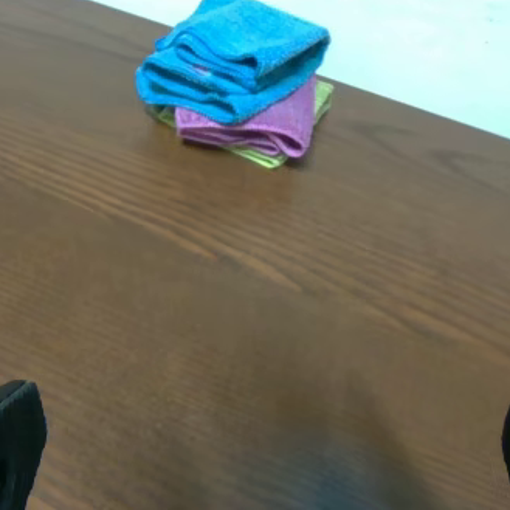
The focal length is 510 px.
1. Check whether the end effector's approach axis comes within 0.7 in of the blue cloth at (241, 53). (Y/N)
N.
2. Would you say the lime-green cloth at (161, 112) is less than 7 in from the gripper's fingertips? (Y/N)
N.
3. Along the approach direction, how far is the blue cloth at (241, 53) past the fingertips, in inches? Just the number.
13.1
